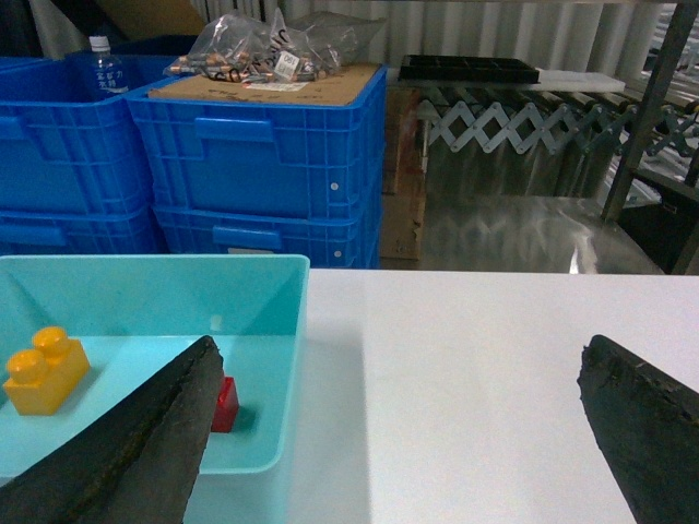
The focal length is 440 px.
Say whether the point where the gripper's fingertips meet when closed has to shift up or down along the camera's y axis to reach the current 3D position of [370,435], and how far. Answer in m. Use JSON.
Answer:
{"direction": "down", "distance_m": 0.118}

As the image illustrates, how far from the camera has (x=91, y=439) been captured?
0.068 meters

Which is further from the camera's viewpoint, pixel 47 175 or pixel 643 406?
pixel 47 175

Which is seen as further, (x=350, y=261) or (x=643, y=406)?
(x=350, y=261)

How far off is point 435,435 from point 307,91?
1.813 ft

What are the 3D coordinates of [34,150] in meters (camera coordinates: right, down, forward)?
(-0.428, -0.165, 0.585)

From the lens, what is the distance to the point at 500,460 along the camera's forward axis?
1.195ft

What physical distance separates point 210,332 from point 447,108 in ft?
3.907

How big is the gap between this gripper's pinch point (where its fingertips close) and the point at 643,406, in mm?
49

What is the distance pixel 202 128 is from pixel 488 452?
500mm

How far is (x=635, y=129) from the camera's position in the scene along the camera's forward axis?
117.9 centimetres

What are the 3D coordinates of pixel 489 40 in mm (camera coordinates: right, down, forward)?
(565, -973, 1822)

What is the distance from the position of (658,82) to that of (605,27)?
890 millimetres

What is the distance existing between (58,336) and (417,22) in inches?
73.91

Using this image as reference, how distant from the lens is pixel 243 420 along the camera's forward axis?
38.4 cm

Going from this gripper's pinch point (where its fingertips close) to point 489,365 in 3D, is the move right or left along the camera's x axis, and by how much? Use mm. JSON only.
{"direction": "right", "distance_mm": 131}

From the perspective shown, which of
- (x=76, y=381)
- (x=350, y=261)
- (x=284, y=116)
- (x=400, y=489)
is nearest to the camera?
(x=400, y=489)

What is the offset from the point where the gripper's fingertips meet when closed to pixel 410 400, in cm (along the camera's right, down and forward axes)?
(4.3, 9.8, 31.3)

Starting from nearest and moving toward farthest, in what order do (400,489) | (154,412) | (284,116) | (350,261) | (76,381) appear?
(154,412)
(400,489)
(76,381)
(284,116)
(350,261)

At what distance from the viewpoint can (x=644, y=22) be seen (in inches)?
69.15

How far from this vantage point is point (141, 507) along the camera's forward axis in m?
0.068

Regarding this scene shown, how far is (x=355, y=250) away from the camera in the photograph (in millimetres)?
673

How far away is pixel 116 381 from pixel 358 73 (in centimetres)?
64.3

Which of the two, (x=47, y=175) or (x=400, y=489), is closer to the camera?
(x=400, y=489)

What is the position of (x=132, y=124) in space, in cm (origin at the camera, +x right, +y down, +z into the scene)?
(-30.9, -20.6, 60.8)

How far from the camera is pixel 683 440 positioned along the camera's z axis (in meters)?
0.072

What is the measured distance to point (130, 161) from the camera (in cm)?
62.0
